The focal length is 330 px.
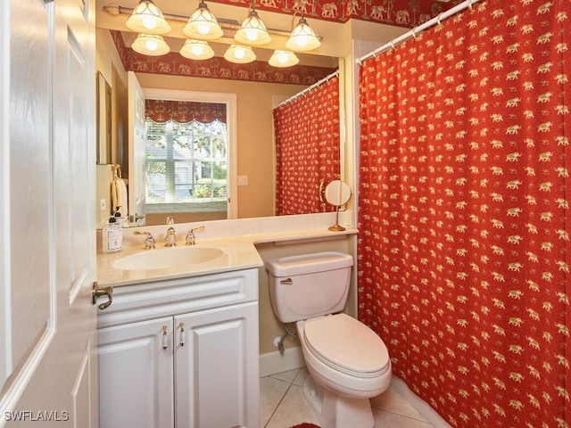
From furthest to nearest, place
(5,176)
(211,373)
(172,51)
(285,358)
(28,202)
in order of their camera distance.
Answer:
(285,358), (172,51), (211,373), (28,202), (5,176)

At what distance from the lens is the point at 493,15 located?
1.22 metres

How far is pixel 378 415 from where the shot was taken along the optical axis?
66.6 inches

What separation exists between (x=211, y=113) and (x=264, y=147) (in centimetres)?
37

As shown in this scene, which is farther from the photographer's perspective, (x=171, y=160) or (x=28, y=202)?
(x=171, y=160)

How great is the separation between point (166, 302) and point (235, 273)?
0.29 metres

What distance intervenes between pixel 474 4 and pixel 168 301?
1.69 metres

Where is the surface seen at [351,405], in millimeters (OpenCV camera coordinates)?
(311, 908, 1553)

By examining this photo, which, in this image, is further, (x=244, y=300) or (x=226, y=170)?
(x=226, y=170)

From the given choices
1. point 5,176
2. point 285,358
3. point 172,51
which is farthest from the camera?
point 285,358

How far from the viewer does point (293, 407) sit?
1772mm

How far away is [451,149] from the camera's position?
4.64ft

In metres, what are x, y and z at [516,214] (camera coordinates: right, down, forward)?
(0.82, 0.00, 1.17)

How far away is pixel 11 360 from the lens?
38cm

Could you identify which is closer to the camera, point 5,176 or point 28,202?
point 5,176

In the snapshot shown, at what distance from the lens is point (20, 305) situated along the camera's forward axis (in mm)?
413

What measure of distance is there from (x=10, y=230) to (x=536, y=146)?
1.37m

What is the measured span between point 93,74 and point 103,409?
45.2 inches

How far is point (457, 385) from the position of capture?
1.46 metres

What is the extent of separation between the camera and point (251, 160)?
6.49ft

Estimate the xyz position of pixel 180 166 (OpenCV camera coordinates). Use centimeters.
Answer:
(-58, -26, 181)

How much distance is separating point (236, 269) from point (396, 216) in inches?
38.0

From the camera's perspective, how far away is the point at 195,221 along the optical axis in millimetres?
1829
